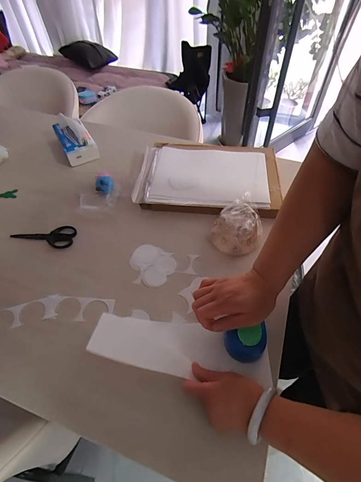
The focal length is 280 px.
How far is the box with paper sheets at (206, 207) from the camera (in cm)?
74.8
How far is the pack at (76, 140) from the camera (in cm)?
84.4
